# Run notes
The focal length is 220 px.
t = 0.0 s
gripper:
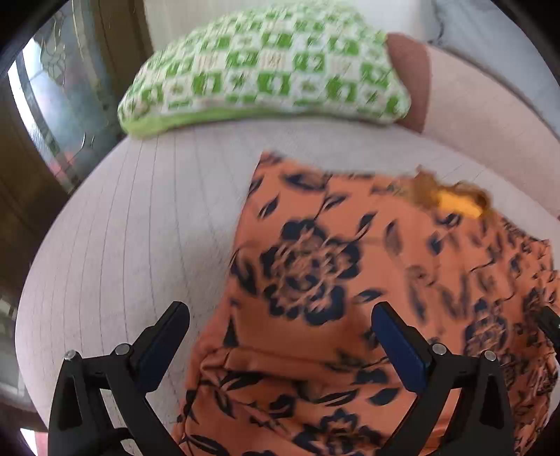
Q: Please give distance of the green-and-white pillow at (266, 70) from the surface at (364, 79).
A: 140 millimeters.
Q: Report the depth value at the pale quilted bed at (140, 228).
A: 204 millimeters.
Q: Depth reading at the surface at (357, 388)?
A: 105 millimeters.
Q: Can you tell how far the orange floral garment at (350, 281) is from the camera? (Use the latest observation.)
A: 144 millimeters.
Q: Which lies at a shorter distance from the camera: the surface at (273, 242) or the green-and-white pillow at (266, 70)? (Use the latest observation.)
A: The surface at (273, 242).
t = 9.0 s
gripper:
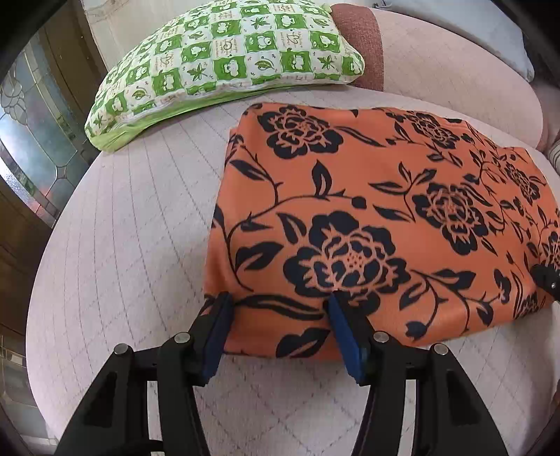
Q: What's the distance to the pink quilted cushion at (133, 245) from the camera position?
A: 178 millimeters.
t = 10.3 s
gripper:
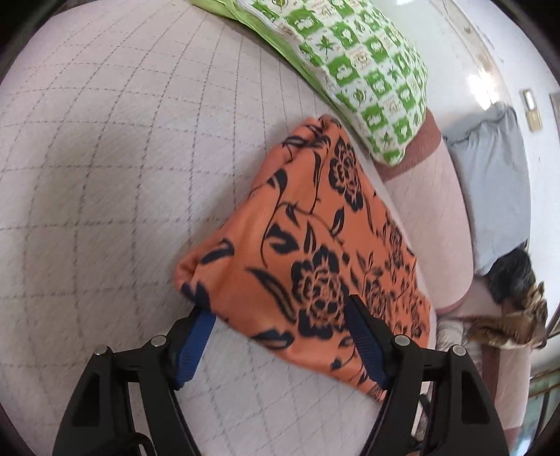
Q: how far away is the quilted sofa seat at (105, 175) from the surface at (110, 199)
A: 15 millimeters.
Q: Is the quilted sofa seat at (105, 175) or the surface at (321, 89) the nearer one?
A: The quilted sofa seat at (105, 175).
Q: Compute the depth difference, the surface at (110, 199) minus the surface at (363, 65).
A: -142 millimeters.
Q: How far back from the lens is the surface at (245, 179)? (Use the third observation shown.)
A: 155 millimeters.
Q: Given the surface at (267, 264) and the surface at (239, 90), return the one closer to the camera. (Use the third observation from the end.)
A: The surface at (267, 264).
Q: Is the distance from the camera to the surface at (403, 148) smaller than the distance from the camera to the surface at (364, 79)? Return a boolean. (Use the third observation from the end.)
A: False
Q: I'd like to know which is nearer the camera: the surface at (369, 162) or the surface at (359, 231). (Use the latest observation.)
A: The surface at (359, 231).
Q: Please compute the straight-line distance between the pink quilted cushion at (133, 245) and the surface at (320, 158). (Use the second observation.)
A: 196 millimeters.
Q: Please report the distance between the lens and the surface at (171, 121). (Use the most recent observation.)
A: 120 millimeters.
